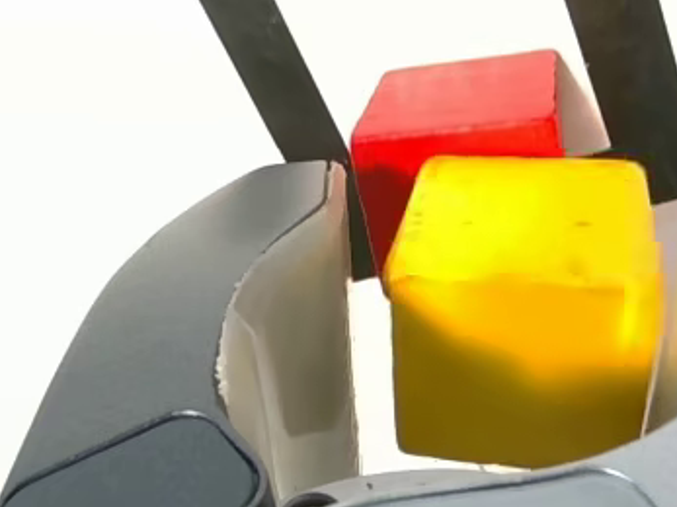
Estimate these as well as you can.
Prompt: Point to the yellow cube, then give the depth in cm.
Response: column 525, row 311, 11 cm

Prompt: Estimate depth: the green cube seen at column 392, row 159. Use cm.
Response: not in view

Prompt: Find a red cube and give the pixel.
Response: column 463, row 116

